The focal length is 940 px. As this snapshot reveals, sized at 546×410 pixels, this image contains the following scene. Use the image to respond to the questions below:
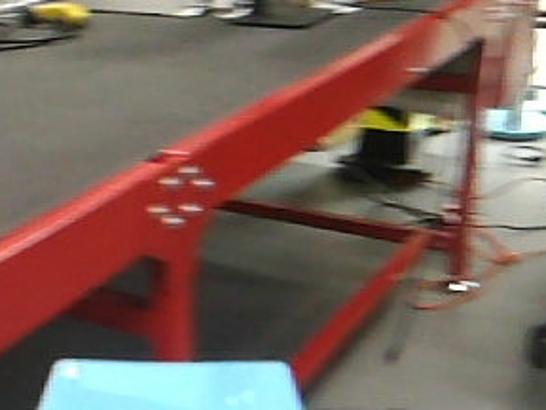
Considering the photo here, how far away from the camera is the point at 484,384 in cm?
200.1

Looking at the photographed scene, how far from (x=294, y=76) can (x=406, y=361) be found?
84.4 cm

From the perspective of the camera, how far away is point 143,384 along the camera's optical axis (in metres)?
0.11

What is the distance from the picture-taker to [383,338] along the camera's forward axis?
7.134 ft

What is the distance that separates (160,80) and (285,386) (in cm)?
141.1

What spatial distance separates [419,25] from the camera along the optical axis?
1.84 meters

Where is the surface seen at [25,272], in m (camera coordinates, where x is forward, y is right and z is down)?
(0.902, -0.243, 0.066)

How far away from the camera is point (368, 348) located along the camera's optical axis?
2.13 meters

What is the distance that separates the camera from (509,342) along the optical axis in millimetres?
2152

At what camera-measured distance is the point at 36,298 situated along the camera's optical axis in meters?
0.92

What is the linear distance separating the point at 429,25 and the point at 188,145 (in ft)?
2.72

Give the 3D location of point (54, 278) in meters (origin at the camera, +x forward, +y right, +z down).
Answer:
(0.942, -0.224, 0.075)

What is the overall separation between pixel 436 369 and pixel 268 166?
0.89 metres

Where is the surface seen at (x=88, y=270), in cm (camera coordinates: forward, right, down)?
(99.2, -19.8, 7.0)

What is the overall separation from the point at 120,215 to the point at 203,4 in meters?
1.16

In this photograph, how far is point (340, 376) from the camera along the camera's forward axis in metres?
2.03

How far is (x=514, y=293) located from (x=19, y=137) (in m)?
1.50

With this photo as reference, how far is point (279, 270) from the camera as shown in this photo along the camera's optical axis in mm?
2493
